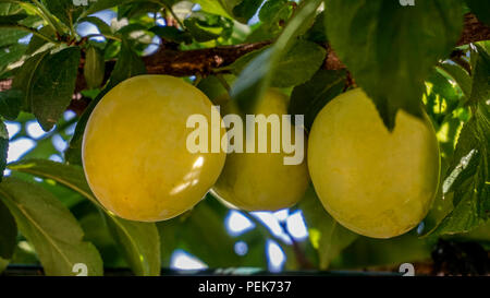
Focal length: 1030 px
distance the ripe yellow plum located at (372, 166) to the green leaf located at (121, 229) (m): 0.12
the ripe yellow plum located at (372, 166) measured width (m): 0.04
farther from camera (the ripe yellow plum located at (372, 166) vs the green leaf located at (121, 229)): green leaf
